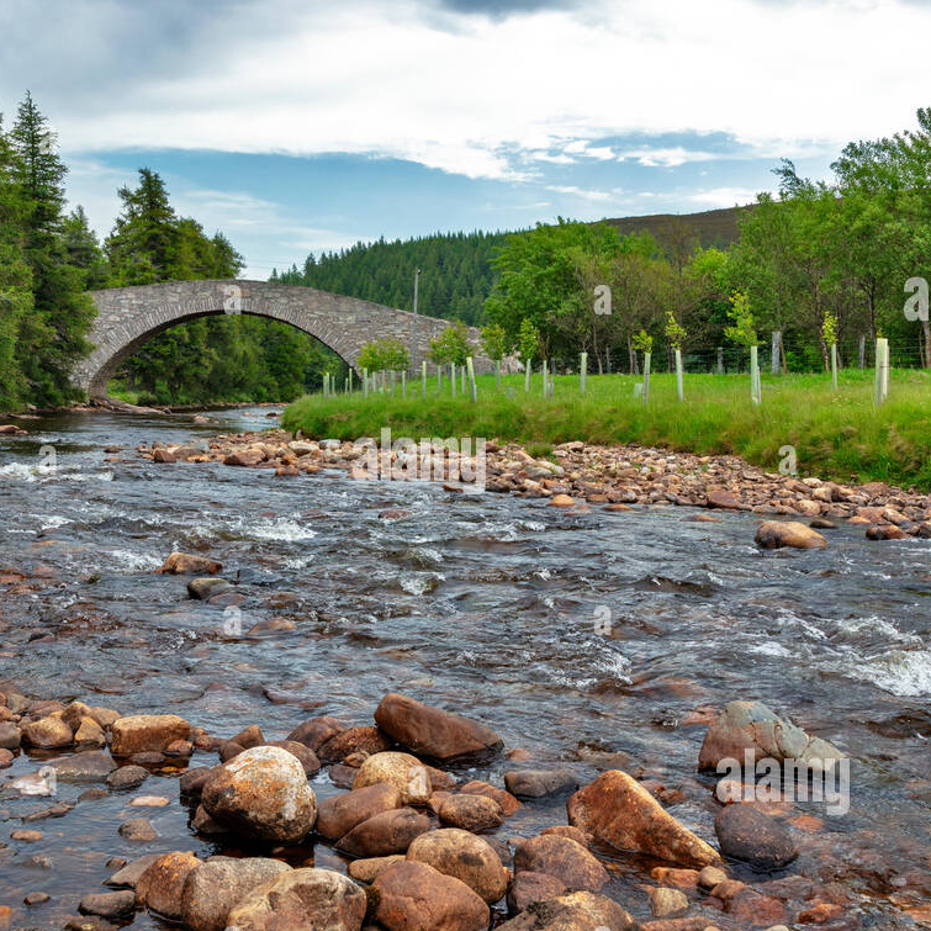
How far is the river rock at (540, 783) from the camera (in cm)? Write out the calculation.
Endpoints: (504, 783), (577, 783)
True size ≈ 36.5 cm
Size in the image = 577 - 504 = 73 px
Focal length ≈ 910 px
Depth = focal length × true size / size in the image = 910 × 36.5 / 73 = 455.0 cm
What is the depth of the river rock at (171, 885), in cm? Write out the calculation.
Endpoints: (190, 851), (164, 918)
True size ≈ 27.7 cm
Size in the image = √((190 - 164)² + (918 - 851)²) = 72 px
Depth = focal length × true size / size in the image = 910 × 27.7 / 72 = 350.1 cm
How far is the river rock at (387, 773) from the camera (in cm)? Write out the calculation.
Endpoints: (355, 776), (432, 792)
True size ≈ 37.8 cm
Size in the image = √((432 - 355)² + (792 - 776)²) = 79 px
Depth = focal length × true size / size in the image = 910 × 37.8 / 79 = 435.4 cm
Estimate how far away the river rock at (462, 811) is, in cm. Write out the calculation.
Endpoints: (431, 803), (502, 808)
True size ≈ 32.6 cm
Size in the image = √((502 - 431)² + (808 - 803)²) = 71 px
Depth = focal length × true size / size in the image = 910 × 32.6 / 71 = 417.8 cm
